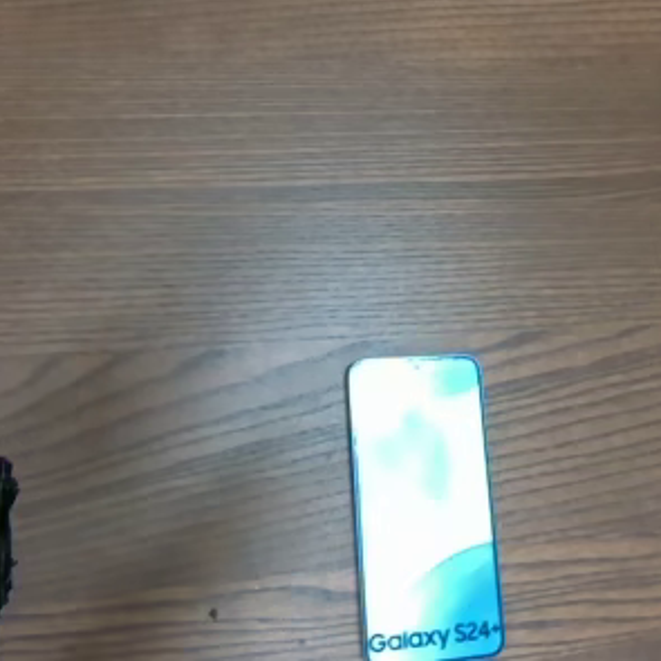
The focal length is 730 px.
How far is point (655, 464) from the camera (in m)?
0.427
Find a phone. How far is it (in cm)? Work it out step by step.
Position in the image: (431, 585)
Opposite edges: (354, 513), (490, 503)
Apparent size = sqrt((490 - 354)^2 + (513 - 503)^2) = 136 px
Real size ≈ 7.4 cm
Distance from the camera = focal length * real size / apparent size = 730 * 7.4 / 136 = 39.7 cm
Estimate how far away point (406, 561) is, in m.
0.379
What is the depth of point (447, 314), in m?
0.422
